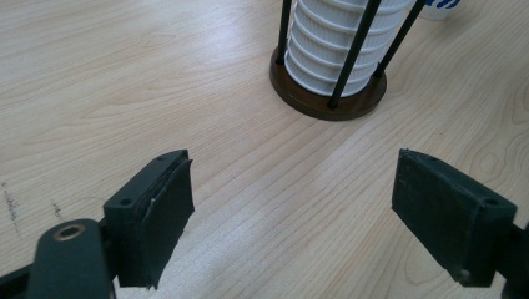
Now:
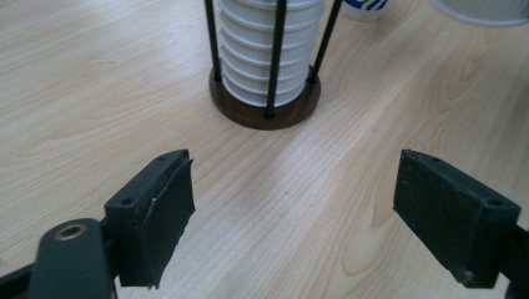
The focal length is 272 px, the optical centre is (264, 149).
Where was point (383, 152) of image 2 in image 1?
[451, 158]
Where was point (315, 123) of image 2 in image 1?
[377, 119]
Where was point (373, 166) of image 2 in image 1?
hidden
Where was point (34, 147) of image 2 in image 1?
[95, 110]
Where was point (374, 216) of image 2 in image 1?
hidden
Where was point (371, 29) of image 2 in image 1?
[438, 28]
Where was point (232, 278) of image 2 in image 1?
[288, 268]
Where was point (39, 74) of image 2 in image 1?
[103, 40]
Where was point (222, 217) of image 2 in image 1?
[279, 204]
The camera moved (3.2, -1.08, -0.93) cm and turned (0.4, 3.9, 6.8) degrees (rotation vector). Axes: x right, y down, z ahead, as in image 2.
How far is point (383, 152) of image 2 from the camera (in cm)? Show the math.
In image 1: (451, 158)
Lens distortion: small
Without the rotation = (451, 158) rotated by (-0.4, -3.9, -6.8) degrees = (425, 139)
Parallax in x = 425 - 383 = 42 px
Pixels from centre = 425 - 264 = 161 px
Depth = (focal length * move right - pixels from centre * move ahead) / parallax = (272 * 3.2 - 161 * (-0.93)) / 42 = (870.4 - (-149.73)) / 42 = 1020.13 / 42 = 24.3 cm
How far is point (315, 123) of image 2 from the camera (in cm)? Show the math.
In image 1: (377, 119)
Lens distortion: small
Without the rotation = (377, 119) rotated by (-0.4, -3.9, -6.8) degrees = (352, 110)
Parallax in x = 352 - 315 = 37 px
Pixels from centre = 352 - 264 = 88 px
Depth = (focal length * move right - pixels from centre * move ahead) / parallax = (272 * 3.2 - 88 * (-0.93)) / 37 = (870.4 - (-81.84)) / 37 = 952.24 / 37 = 25.7 cm
